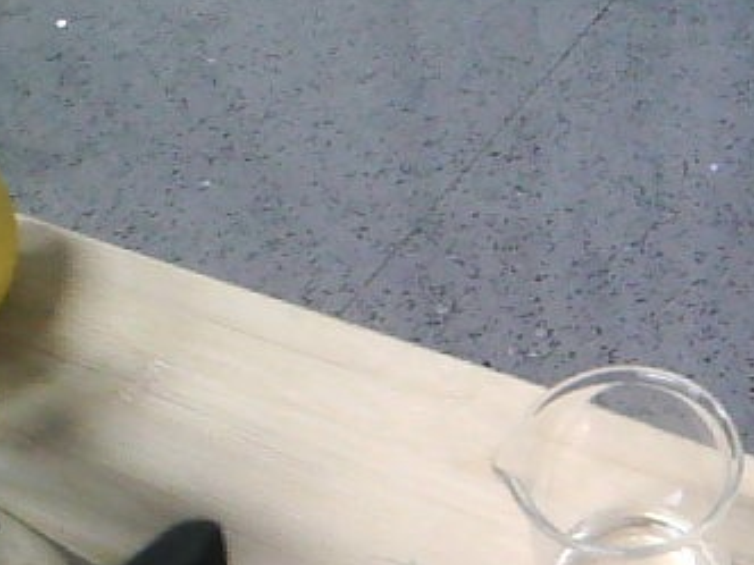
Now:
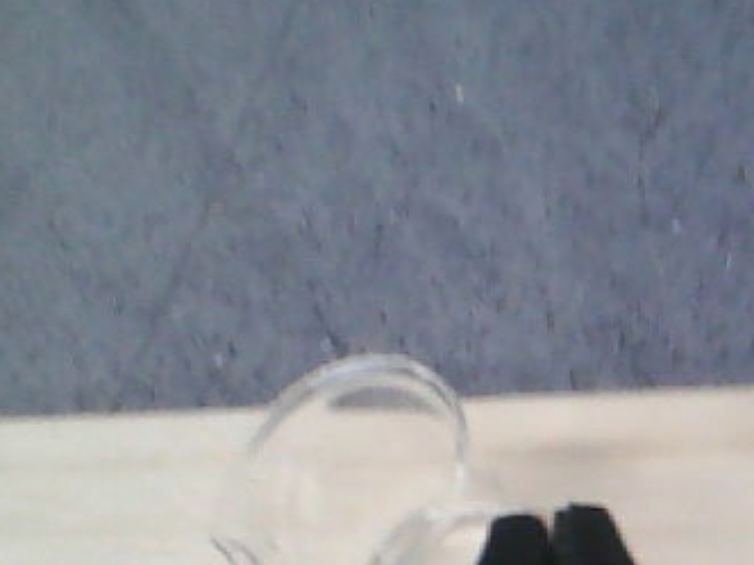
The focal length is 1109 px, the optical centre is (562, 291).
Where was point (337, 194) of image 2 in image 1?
[580, 210]
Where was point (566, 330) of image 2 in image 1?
out of view
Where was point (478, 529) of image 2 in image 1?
[664, 541]
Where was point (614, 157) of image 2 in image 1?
out of view
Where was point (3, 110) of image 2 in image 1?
[290, 25]
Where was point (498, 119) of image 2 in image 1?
[744, 202]
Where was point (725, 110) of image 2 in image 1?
out of view
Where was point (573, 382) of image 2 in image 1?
out of view
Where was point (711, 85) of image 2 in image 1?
out of view
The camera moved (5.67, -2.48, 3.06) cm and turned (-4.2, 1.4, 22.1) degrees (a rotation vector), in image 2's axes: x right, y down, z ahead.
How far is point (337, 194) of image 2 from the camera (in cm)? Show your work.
In image 1: (580, 210)
Lens distortion: small
With the camera's turn undone = (580, 210) rotated by (4.2, -1.4, -22.1) degrees = (506, 134)
Parallax in x = 506 − 337 = 169 px
Pixels from centre = 506 − 562 = -56 px
Depth = (focal length × move right − pixels from centre × move ahead) ÷ parallax = (1109 × 5.67 − (-56) × 3.06) ÷ 169 = (6288.03 − (-171.36)) ÷ 169 = 6459.39 ÷ 169 = 38.2 cm
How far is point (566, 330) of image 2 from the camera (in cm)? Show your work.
In image 1: out of view, so can't triangulate
Estimated depth ≈ 31.1 cm
